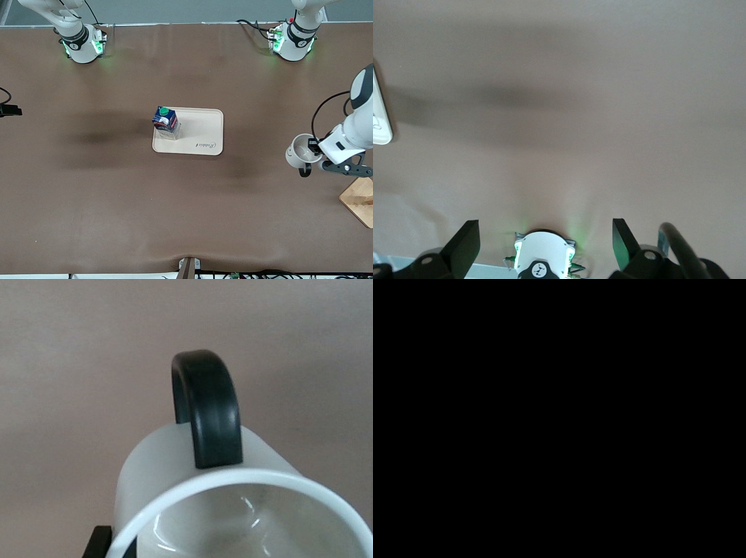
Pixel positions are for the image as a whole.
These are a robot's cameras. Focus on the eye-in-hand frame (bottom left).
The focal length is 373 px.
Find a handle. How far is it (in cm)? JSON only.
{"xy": [207, 407], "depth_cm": 11.8}
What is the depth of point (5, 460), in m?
0.45
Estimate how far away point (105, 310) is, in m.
0.41
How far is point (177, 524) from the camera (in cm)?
20.0
